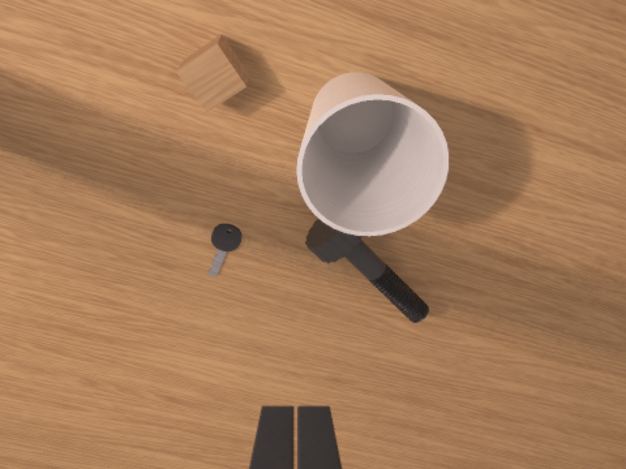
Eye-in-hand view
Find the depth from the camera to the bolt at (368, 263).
47.9 centimeters.

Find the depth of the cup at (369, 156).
45.6 centimeters.

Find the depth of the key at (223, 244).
49.8 centimeters.

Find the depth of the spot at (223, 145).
46.1 centimeters.

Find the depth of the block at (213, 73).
40.2 centimeters.

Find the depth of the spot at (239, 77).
40.4 centimeters.

